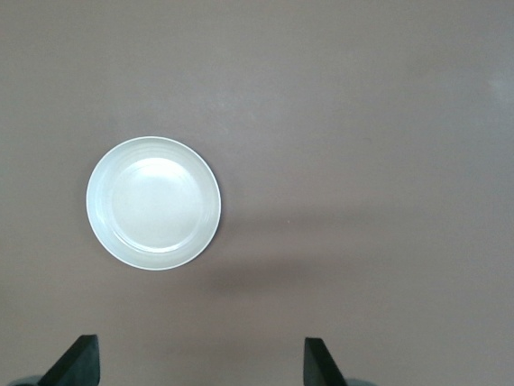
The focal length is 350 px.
> I need to know whether the plate at (x=154, y=202) is less than 80 cm from the hand's fingertips. (Y/N)
Y
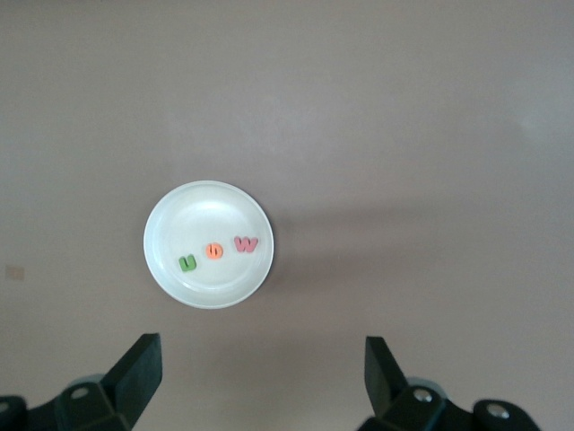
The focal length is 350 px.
> I need to know whether the plate at (x=208, y=235) is less than 20 cm from the hand's fingertips. (Y/N)
N
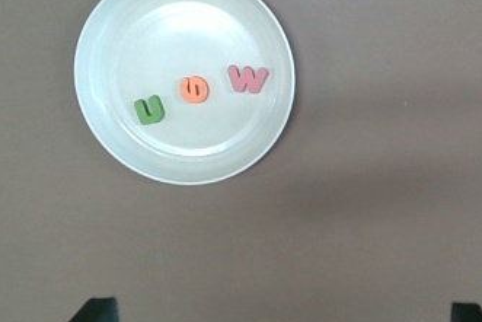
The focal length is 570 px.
> I need to know whether the plate at (x=182, y=56) is less than 20 cm from the hand's fingertips. (Y/N)
N
